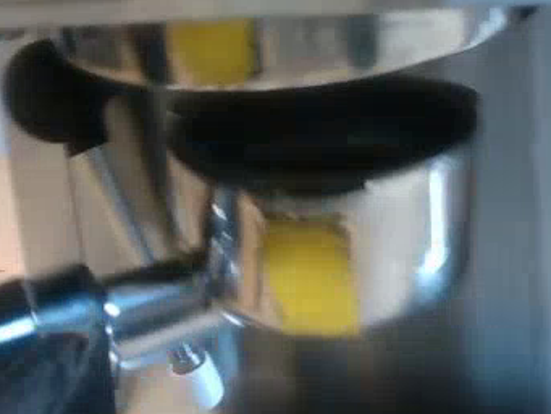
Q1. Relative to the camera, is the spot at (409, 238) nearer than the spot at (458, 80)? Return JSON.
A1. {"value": true}

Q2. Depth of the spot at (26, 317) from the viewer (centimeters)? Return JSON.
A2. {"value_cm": 19.1}

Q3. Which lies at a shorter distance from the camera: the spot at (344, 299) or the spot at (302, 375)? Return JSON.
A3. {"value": "spot at (344, 299)"}

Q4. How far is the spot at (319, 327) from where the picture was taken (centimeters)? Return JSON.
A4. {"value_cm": 18.9}

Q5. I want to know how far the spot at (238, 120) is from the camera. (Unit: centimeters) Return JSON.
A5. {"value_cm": 19.9}

